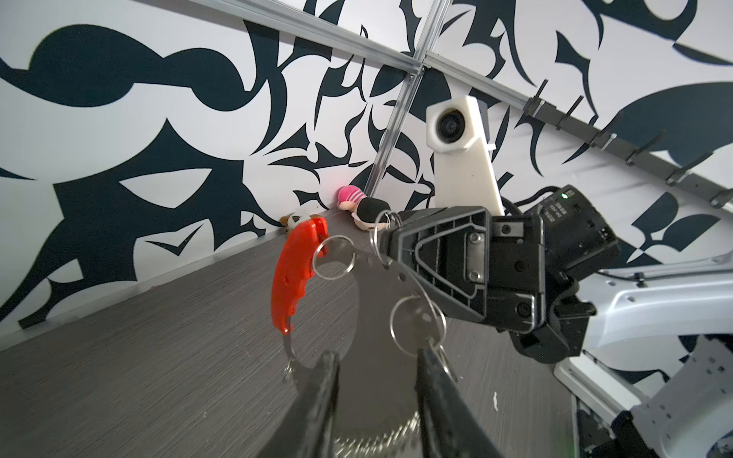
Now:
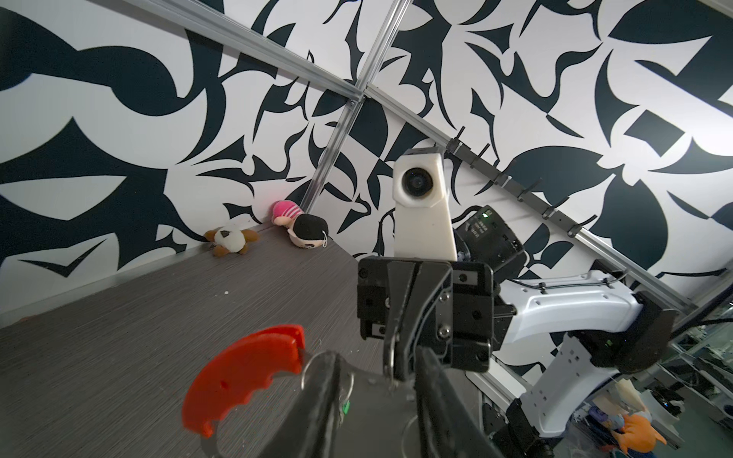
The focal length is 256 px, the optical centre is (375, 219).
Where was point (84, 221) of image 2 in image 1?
[185, 209]
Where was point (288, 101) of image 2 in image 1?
[344, 83]
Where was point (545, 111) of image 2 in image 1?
[672, 38]
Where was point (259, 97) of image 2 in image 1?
[316, 83]
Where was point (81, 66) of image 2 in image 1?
[167, 72]
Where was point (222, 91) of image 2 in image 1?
[282, 80]
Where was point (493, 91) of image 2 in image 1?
[587, 28]
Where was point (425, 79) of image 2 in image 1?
[494, 33]
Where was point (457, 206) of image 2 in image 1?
[537, 180]
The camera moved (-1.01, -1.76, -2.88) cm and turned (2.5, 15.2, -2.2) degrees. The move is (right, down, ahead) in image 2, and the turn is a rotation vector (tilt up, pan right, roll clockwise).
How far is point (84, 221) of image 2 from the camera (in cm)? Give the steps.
Same point in image 1: (185, 209)
Lens distortion: small
With the camera's turn undone = (185, 209) rotated by (-2.5, -15.2, 2.2) degrees = (51, 208)
Parallax in x = 51 - 84 = -33 px
Pixels from centre = 51 - 375 = -324 px
Depth = (focal length * move right - pixels from centre * move ahead) / parallax = (256 * (-1.01) - (-324) * (-2.88)) / (-33) = (-258.56 - 933.12) / (-33) = -1191.68 / (-33) = 36.1 cm
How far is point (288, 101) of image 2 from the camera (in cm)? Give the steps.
Same point in image 1: (344, 83)
Lens distortion: small, but non-square pixels can throw off triangulation
Depth: about 58.4 cm
